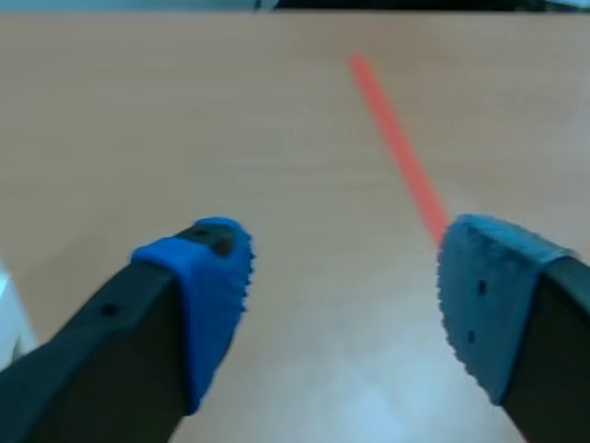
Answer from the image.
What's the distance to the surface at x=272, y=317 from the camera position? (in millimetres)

390

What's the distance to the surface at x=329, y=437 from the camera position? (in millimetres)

340

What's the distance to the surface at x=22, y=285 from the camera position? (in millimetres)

388

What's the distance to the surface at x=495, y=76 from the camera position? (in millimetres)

615

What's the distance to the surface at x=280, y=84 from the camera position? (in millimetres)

566

